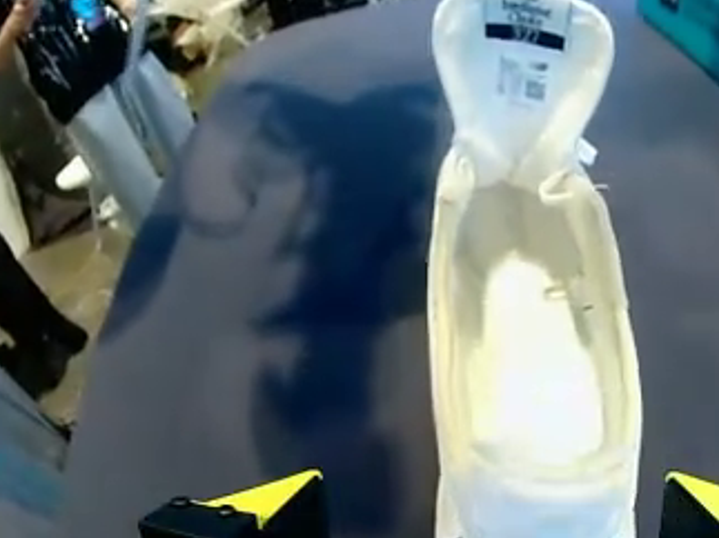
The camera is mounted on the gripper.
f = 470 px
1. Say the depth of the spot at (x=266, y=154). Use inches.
18.9 in
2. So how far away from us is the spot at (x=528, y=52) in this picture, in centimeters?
17.9 cm
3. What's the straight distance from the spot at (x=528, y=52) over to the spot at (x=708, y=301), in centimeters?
18.4 cm
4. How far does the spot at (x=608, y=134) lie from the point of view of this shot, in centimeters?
35.0 cm
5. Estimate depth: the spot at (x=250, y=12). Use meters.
3.662 m
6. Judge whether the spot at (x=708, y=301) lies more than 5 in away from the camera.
yes
